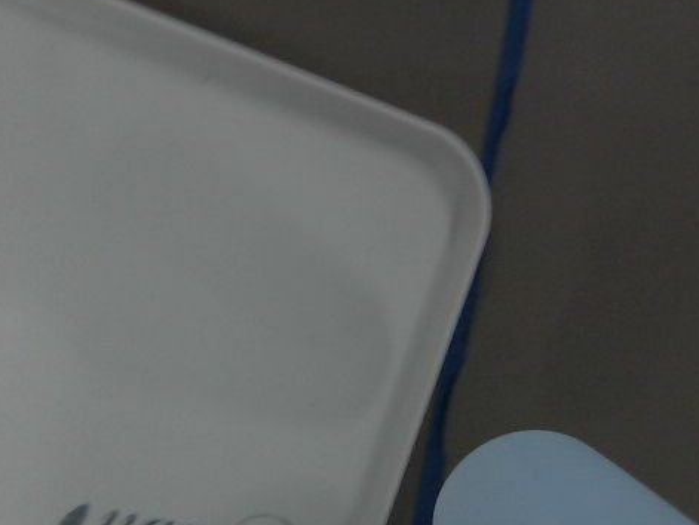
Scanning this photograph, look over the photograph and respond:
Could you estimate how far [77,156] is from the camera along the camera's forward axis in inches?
9.85

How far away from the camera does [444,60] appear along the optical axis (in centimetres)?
27.5

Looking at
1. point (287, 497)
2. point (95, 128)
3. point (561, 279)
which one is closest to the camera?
point (95, 128)

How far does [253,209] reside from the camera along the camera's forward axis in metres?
0.26

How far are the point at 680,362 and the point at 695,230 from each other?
2.39 inches

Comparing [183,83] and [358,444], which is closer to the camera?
[183,83]

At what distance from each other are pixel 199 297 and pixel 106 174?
0.177 ft

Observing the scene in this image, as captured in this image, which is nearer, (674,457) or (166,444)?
(166,444)

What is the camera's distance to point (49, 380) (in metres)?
0.25

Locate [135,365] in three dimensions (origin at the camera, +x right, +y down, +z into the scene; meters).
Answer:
(-0.078, 0.038, 0.258)

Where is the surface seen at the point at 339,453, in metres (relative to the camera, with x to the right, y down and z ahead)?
(-0.004, 0.076, 0.274)

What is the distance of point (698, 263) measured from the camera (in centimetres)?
30.4

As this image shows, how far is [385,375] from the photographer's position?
0.907 ft

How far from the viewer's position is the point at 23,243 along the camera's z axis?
0.25m

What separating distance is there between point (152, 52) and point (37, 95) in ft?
0.14

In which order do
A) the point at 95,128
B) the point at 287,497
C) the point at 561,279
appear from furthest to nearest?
the point at 561,279 → the point at 287,497 → the point at 95,128

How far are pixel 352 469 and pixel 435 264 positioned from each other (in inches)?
3.52

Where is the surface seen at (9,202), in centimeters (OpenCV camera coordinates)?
(-11.7, -2.0, 24.7)

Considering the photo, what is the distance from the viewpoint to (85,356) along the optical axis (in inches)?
10.03

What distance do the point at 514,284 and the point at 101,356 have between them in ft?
0.54

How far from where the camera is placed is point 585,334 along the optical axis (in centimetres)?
29.6

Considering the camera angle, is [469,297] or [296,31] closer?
[296,31]

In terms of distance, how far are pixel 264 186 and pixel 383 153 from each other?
4.7 centimetres
